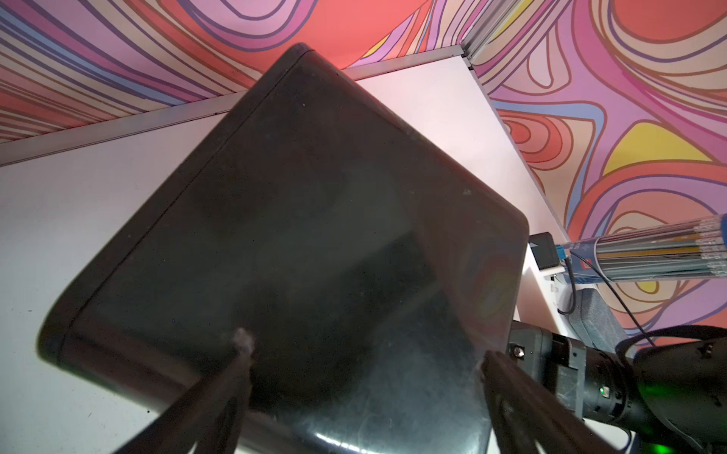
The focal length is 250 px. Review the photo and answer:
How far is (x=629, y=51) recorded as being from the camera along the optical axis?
37.4cm

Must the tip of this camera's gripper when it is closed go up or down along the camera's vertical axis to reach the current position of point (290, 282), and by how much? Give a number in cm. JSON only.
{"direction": "up", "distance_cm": 2.7}

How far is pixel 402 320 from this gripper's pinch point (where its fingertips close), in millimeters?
33

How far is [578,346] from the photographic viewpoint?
194mm

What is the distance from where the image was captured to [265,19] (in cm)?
28.1

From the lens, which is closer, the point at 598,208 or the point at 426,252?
the point at 426,252

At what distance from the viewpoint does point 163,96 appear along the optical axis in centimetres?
29.2

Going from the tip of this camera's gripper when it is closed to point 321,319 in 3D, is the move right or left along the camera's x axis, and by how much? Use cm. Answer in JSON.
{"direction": "left", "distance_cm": 1.8}

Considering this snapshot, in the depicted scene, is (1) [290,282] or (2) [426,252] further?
(2) [426,252]

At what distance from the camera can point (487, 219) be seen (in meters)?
0.169

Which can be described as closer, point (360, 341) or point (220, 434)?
point (220, 434)

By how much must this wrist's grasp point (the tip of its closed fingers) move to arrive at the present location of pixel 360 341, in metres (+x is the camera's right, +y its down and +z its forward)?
(-0.002, -0.002, 0.016)

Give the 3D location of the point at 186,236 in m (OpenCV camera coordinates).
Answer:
(-0.068, 0.005, 0.097)

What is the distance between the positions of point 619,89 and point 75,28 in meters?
0.667

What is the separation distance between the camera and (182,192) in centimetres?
10.2

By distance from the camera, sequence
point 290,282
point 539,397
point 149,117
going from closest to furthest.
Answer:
1. point 539,397
2. point 290,282
3. point 149,117

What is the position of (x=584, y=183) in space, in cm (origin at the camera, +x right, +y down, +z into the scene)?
(41.9, -7.1, 48.4)

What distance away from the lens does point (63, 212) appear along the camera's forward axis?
0.768ft

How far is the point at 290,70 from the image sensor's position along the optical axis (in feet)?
0.458

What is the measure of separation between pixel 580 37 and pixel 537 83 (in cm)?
8.2

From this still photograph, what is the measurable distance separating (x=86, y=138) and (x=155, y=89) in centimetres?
8.2

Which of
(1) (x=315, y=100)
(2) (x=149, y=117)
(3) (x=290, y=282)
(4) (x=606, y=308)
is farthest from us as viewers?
(4) (x=606, y=308)

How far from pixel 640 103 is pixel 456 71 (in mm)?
281

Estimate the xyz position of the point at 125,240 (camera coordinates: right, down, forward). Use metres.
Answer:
(-0.084, 0.006, 0.089)

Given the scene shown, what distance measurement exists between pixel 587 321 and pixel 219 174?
0.520 m

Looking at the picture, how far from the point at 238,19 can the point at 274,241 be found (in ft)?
0.908

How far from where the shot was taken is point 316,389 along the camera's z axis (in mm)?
99
